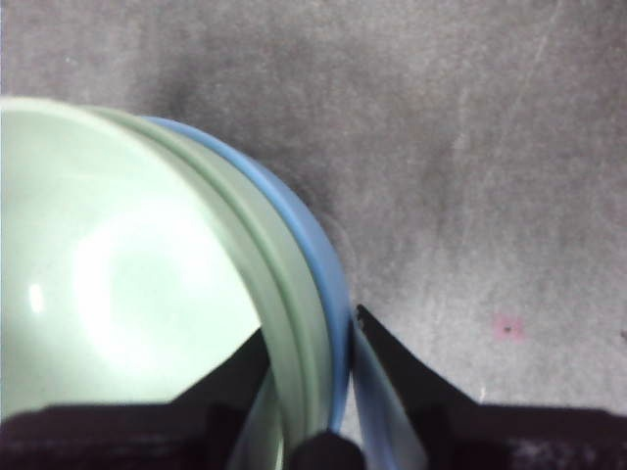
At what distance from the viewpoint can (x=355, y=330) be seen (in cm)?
12.0

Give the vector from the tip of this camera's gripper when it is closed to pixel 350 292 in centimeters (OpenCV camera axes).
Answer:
(1.2, -0.2, 4.2)

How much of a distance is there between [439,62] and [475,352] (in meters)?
0.107

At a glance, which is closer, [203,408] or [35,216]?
[203,408]

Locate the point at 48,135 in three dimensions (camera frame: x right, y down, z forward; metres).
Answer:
(-0.080, -0.029, 0.130)

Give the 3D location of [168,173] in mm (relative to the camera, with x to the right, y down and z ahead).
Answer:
(-33, -13, 94)

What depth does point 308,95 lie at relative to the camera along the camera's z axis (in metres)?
0.176

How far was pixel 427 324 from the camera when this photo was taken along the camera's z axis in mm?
169

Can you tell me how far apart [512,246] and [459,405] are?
0.361 ft

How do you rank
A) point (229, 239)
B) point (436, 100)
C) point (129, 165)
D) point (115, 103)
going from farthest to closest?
point (115, 103), point (436, 100), point (129, 165), point (229, 239)

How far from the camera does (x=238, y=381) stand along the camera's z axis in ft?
0.287

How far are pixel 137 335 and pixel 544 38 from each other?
0.585ft

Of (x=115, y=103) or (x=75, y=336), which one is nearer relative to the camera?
(x=75, y=336)

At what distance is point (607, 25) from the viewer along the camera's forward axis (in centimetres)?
14.6

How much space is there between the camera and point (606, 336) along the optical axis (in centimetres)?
15.2

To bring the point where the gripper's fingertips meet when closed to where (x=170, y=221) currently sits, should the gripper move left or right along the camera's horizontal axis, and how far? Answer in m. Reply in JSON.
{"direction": "left", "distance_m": 0.052}

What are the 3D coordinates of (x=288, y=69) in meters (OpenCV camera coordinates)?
(-0.013, -0.066, 0.177)

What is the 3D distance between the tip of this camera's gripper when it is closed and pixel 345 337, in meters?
0.016

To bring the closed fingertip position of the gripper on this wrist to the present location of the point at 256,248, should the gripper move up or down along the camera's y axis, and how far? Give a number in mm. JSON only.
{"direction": "up", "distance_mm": 23}

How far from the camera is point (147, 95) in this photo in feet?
0.643

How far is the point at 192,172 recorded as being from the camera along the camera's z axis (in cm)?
9.9

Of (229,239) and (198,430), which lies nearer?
(198,430)

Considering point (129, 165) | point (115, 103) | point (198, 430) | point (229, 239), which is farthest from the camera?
point (115, 103)

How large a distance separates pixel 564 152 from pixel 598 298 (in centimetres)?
5.1

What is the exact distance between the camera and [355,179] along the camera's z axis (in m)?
0.173

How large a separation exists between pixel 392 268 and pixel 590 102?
0.289ft

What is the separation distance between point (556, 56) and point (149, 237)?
15.4cm
